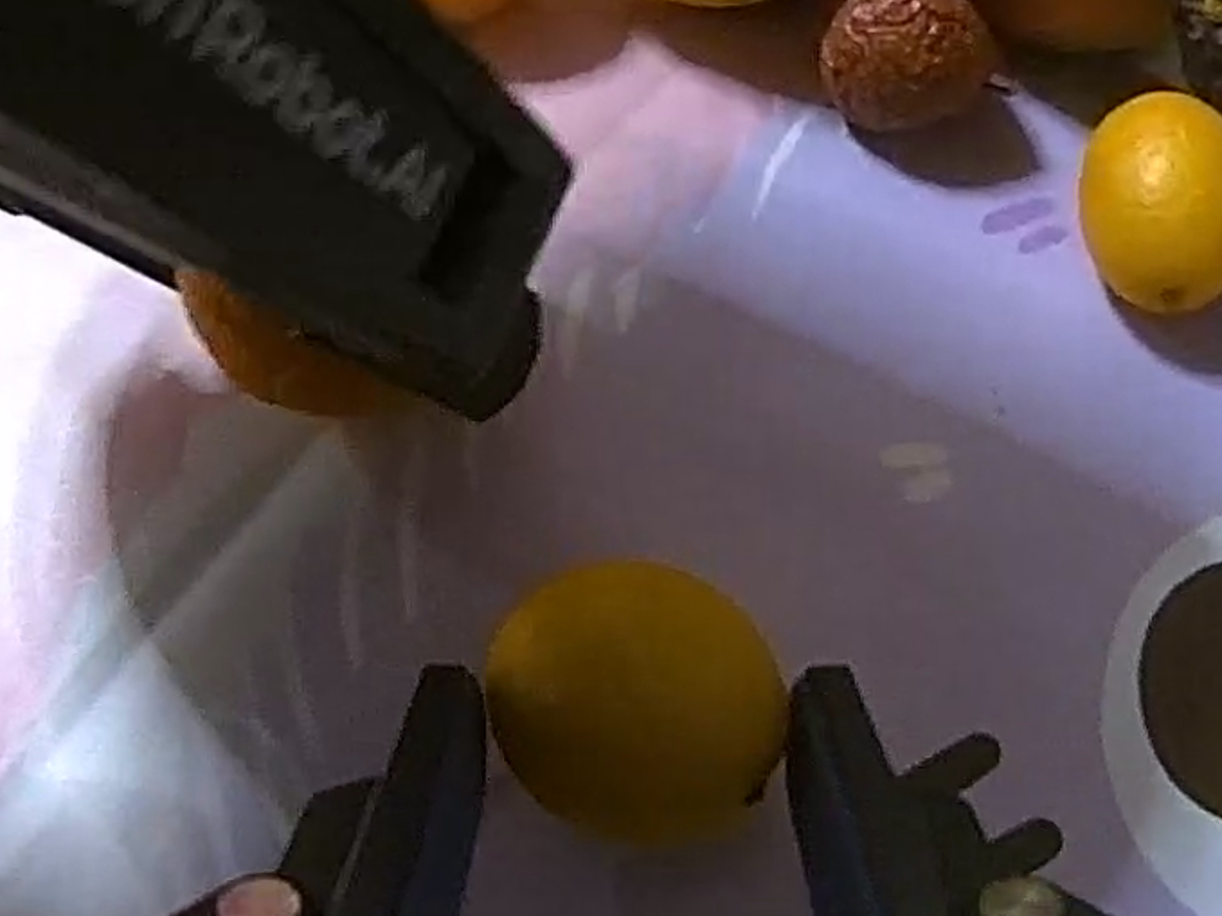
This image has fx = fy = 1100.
Operator: Quick one: is the small yellow citrus at (636, 702) under 5.8 centimeters wide? (Y/N)
Robot: Y.
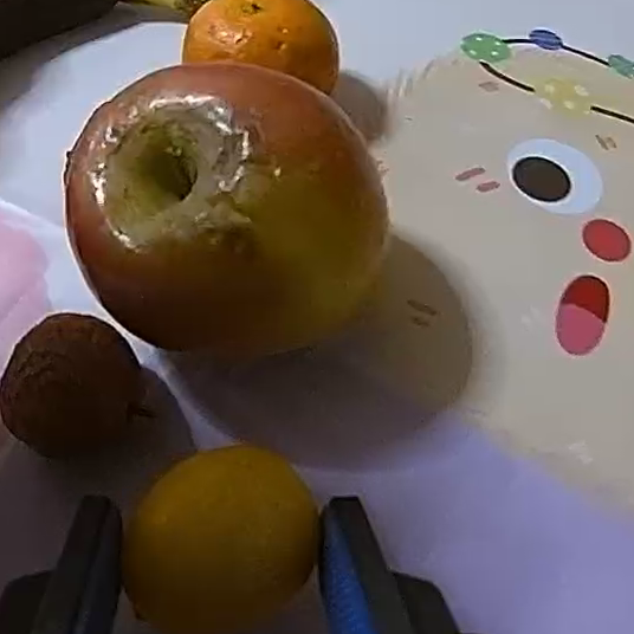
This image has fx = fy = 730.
Operator: Quick one: is the red apple at (230, 211) under 3 centimeters wide? (Y/N)
Robot: N.
